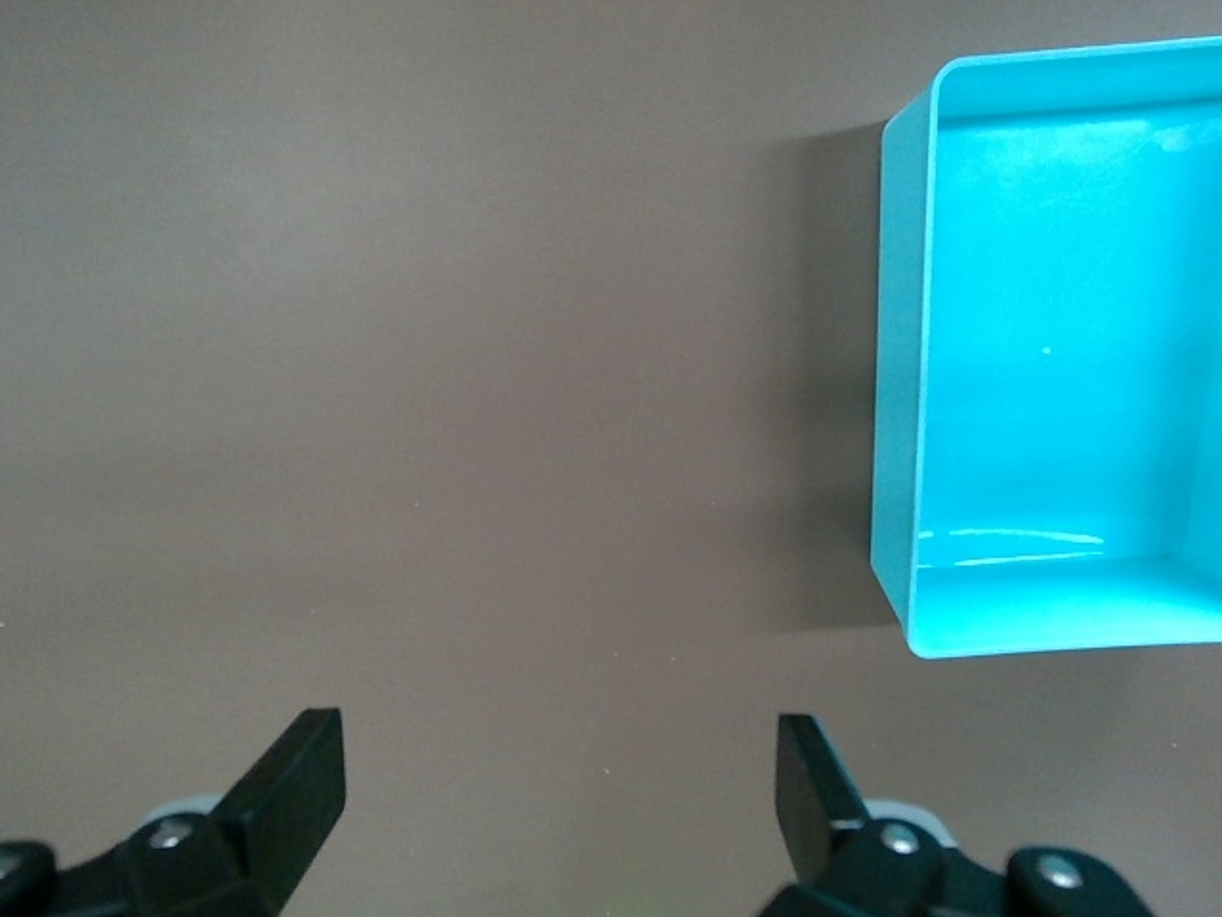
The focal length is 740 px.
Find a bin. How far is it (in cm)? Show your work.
Pixel: (907, 383)
Edge pixels: (1046, 52), (1046, 650)
Span in pixels = 650 - 52 = 598 px
Actual span: about 32.0 cm
Depth = focal length * actual span / span in pixels = 740 * 32.0 / 598 = 39.6 cm
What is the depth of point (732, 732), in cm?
56.6
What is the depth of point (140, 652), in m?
0.553
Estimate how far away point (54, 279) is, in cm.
47.9
